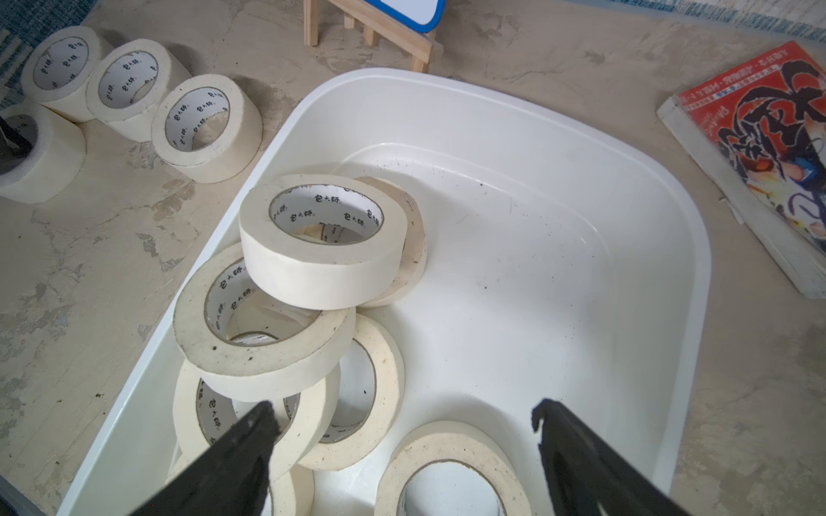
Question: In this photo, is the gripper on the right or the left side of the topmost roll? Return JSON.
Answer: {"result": "right"}

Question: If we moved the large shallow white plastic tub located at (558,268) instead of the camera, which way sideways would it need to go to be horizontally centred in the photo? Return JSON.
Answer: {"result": "left"}

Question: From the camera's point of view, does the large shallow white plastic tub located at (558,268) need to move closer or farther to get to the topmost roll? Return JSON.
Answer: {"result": "closer"}

